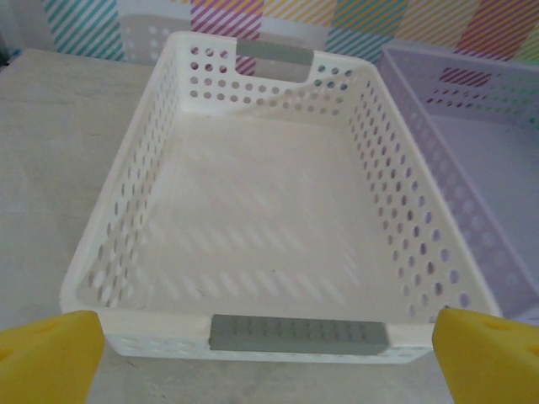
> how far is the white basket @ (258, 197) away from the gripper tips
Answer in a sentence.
The separation between the fingertips and the white basket @ (258, 197) measures 8.3 inches.
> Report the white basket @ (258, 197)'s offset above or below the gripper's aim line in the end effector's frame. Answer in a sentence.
The TCP, moving up or down in gripper coordinates to center on the white basket @ (258, 197), needs to go 2.2 inches down.
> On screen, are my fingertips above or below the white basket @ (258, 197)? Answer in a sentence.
In the frame, the fingertips are below the white basket @ (258, 197).
